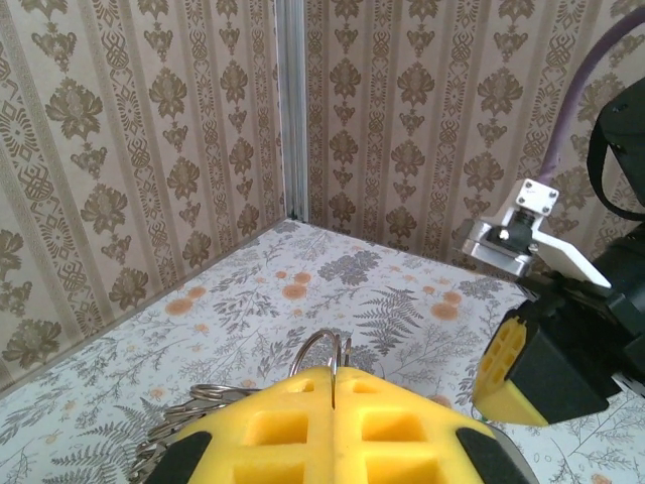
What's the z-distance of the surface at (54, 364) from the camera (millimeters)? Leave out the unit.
505
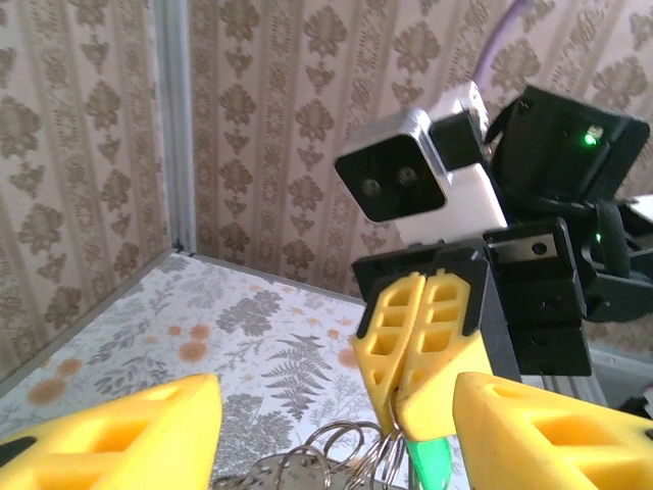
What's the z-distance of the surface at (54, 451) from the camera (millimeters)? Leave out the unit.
61
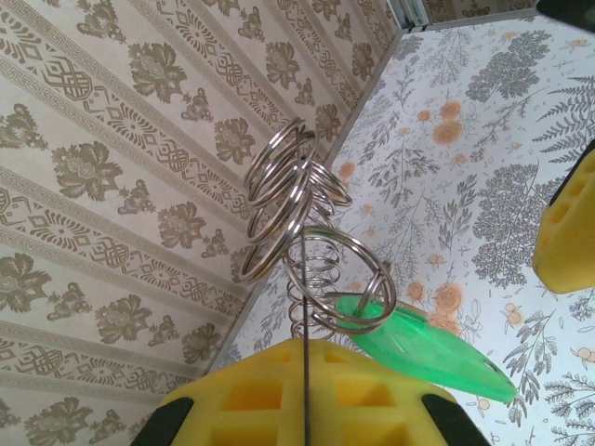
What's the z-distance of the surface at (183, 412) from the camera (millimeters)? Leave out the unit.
60
